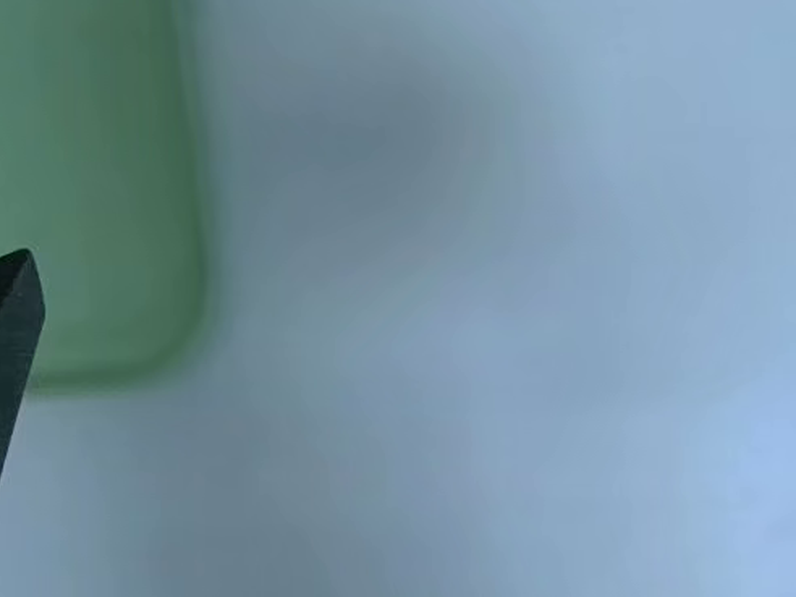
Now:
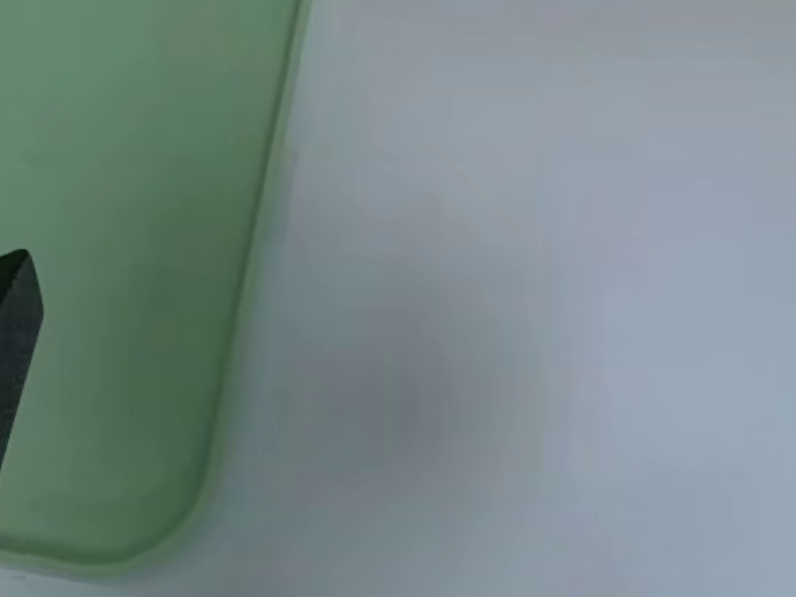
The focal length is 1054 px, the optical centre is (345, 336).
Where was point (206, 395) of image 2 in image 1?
[176, 196]
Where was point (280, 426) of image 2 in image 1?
[254, 205]
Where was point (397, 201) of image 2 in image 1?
out of view
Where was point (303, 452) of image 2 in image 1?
[282, 223]
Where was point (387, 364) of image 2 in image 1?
[337, 115]
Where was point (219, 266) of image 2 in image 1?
[146, 65]
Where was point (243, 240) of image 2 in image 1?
[161, 31]
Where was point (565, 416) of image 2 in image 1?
[522, 117]
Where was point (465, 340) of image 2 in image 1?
[406, 68]
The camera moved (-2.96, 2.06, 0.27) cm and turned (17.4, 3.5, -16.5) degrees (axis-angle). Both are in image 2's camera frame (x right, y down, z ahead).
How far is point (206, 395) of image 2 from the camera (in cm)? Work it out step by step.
Match in image 1: (176, 196)
Lens distortion: small
Corrected for the turn = (176, 196) rotated by (-17.4, -3.5, 16.5) degrees = (111, 462)
Disparity in x = 111 - 206 = -95 px
Pixels from centre = 111 - 345 = -234 px
Depth = (focal length × move right - pixels from centre × move ahead) / disparity = (1054 × (-2.96) - (-234) × 0.27) / (-95) = (-3119.84 - (-63.18)) / (-95) = -3056.66 / (-95) = 32.2 cm
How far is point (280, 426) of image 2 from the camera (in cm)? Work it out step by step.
Match in image 1: (254, 205)
Lens distortion: small
Corrected for the turn = (254, 205) rotated by (-17.4, -3.5, 16.5) degrees = (184, 493)
Disparity in x = 184 - 280 = -96 px
Pixels from centre = 184 - 345 = -161 px
Depth = (focal length × move right - pixels from centre × move ahead) / disparity = (1054 × (-2.96) - (-161) × 0.27) / (-96) = (-3119.84 - (-43.47)) / (-96) = -3076.37 / (-96) = 32.0 cm
